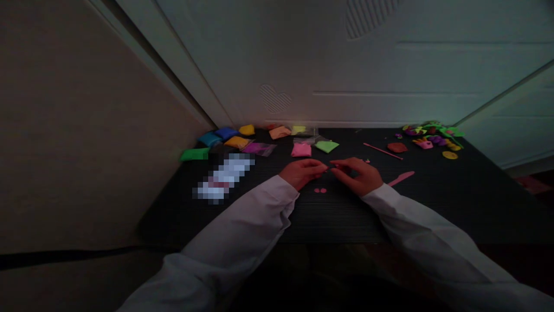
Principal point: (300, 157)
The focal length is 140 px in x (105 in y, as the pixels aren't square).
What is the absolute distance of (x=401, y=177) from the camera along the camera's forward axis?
0.319 metres

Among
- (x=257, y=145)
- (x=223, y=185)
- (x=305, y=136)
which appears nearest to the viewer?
(x=223, y=185)

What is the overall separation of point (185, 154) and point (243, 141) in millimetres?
145

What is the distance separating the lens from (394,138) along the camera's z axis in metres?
0.405

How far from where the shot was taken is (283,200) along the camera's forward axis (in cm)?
24.0

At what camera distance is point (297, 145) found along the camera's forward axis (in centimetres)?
36.4

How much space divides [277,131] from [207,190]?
259mm

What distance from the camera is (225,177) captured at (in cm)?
31.0

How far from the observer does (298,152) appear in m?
0.351

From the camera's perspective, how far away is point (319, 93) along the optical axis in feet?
1.404

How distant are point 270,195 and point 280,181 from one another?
3.3cm

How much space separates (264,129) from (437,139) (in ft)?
1.648

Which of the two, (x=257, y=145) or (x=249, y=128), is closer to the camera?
(x=257, y=145)

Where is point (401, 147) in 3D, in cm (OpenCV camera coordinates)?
(27.1, -3.4, 36.7)

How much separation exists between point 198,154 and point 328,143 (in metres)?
0.342

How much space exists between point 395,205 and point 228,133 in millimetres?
436

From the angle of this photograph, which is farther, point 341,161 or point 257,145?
point 257,145

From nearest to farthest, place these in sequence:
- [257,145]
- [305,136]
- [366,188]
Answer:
[366,188] < [257,145] < [305,136]

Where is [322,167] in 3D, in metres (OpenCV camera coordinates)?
(0.042, 0.024, 0.252)

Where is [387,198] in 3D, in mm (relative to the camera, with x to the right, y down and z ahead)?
(139, 88, 218)

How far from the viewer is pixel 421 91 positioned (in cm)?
43.1

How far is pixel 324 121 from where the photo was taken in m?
0.430

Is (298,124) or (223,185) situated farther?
(298,124)
